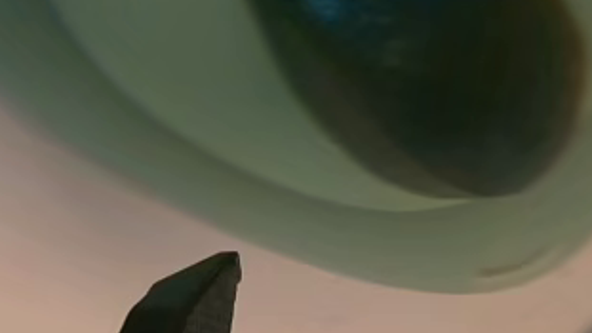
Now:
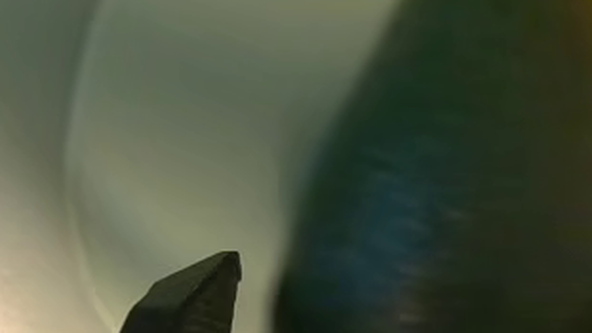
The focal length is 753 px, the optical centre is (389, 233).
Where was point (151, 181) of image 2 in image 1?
out of view
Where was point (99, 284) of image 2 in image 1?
[77, 57]
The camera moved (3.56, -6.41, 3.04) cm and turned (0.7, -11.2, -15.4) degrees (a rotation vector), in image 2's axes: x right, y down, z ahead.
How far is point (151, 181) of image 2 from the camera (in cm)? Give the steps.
Same point in image 1: out of view, so can't triangulate
Depth by eye ≈ 15.0 cm
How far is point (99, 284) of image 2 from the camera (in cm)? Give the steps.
Same point in image 1: (77, 57)
Lens distortion: small
With the camera's turn undone = (77, 57) rotated by (-0.7, 11.2, 15.4) degrees = (290, 22)
Shift in y = 22 - 284 = -262 px
Pixels from centre = 22 - 233 = -211 px
Depth = (focal length * move down - pixels from centre * move ahead) / shift = (753 * (-6.41) - (-211) * 3.04) / (-262) = (-4826.73 - (-641.44)) / (-262) = -4185.29 / (-262) = 16.0 cm
